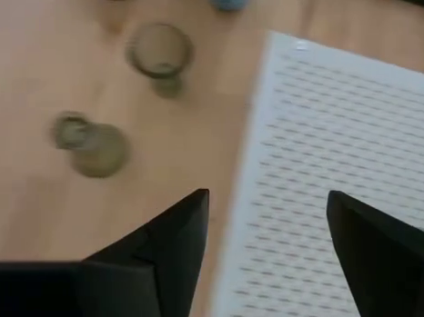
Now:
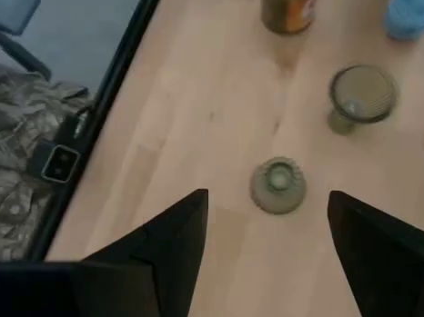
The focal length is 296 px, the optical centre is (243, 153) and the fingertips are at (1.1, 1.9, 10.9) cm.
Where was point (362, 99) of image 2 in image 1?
[171, 58]
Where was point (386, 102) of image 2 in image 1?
[182, 56]
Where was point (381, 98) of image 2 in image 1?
[180, 54]
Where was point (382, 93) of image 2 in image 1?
[180, 50]
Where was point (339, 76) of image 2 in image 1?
[138, 34]
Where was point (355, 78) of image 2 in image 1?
[154, 36]
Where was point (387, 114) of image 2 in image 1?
[184, 67]
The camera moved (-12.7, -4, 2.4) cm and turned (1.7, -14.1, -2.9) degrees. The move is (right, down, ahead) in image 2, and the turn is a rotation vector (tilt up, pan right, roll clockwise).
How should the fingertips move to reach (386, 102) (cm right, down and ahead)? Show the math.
Match in image 1: (182, 56)
Lens distortion: small
With the camera's turn undone = (182, 56) rotated by (-1.7, 14.1, 2.9) degrees = (260, 66)
Shift in x = 260 − 386 = -126 px
Pixels from centre = 260 − 243 = 17 px
Depth = (focal length × move right − pixels from centre × move ahead) / shift = (296 × (-12.7) − 17 × 2.4) / (-126) = (-3759.2 − 40.8) / (-126) = -3800 / (-126) = 30.2 cm
Right of the camera = (x − centre x) × depth / focal length = (386 − 243) × 30.2 / 296 = 14.6 cm
Down from the camera = (y − centre y) × depth / focal length = (102 − 153) × 30.2 / 296 = -5.2 cm
From the fingertips = (right, down, depth) − fingertips = (14.6, -5.2, 30.2) − (1.1, 1.9, 10.9) = (13.5, -7.1, 19.3) cm
Between the fingers? no
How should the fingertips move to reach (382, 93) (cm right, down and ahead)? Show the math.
Match in image 1: (180, 50)
Lens distortion: small
With the camera's turn undone = (180, 50) rotated by (-1.7, 14.1, 2.9) degrees = (259, 61)
Shift in x = 259 − 382 = -123 px
Pixels from centre = 259 − 243 = 16 px
Depth = (focal length × move right − pixels from centre × move ahead) / shift = (296 × (-12.7) − 16 × 2.4) / (-123) = (-3759.2 − 38.4) / (-123) = -3797.6 / (-123) = 30.9 cm
Right of the camera ≈ 14.6 cm
Down from the camera ≈ -6.4 cm
From the fingertips = (right, down, depth) − fingertips = (14.6, -6.4, 30.9) − (1.1, 1.9, 10.9) = (13.5, -8.3, 20.0) cm
Between the fingers? no
